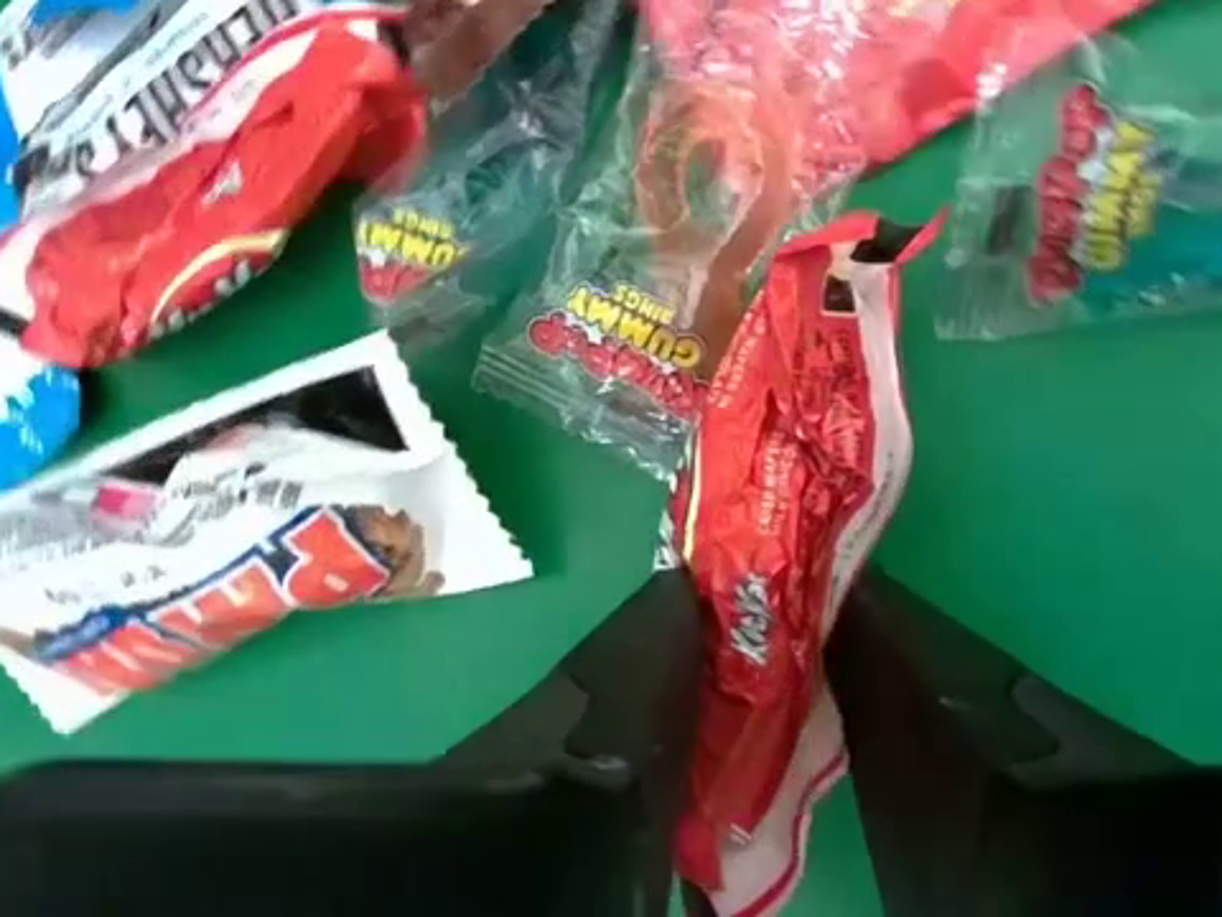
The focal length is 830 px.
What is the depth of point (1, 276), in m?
0.142
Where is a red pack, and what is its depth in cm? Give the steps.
Position in the image: (793, 475)
Edge pixels: (672, 535), (856, 575)
Size in the image = sqrt((856 - 672)**2 + (575 - 535)**2) = 188 px
Actual size ~ 2.0 cm
Depth = focal length * actual size / size in the image = 830 * 2.0 / 188 = 8.8 cm
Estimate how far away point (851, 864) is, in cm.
10.3
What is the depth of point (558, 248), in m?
0.118
